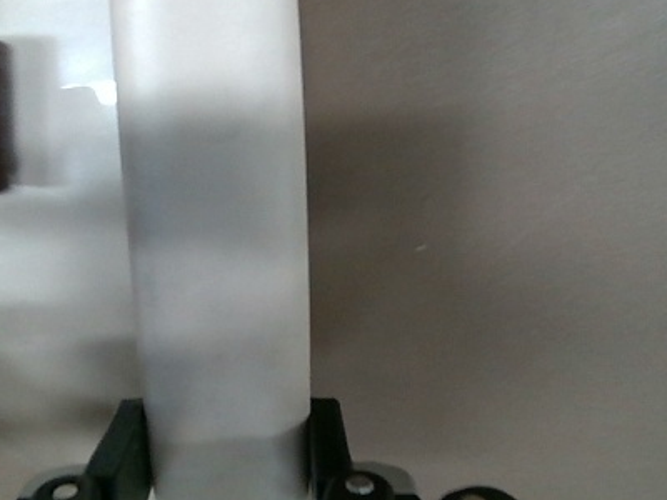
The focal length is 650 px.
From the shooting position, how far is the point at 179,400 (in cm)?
14.5

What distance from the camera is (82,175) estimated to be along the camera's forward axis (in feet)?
0.693

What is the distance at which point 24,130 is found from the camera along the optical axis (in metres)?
0.210

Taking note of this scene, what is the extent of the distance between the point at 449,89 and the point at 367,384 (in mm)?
96

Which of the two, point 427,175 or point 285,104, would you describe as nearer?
point 285,104

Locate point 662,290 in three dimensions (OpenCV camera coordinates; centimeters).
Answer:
(8.8, 1.1, 18.4)

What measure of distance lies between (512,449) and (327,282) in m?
0.075

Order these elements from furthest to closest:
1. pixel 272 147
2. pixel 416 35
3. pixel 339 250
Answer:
pixel 339 250 → pixel 416 35 → pixel 272 147

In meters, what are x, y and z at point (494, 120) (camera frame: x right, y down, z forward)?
(0.044, -0.036, 0.181)

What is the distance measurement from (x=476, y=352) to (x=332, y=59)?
9.7cm

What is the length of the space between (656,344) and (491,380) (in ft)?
0.150

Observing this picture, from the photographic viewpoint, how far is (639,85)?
0.170 m

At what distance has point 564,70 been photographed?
173 mm

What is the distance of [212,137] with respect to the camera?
0.127 meters

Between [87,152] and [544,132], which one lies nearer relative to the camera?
[544,132]

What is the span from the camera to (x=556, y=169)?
0.181m

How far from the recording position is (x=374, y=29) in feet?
0.591

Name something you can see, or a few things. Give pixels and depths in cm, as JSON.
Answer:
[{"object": "beige brush", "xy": [215, 212], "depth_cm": 13.2}]
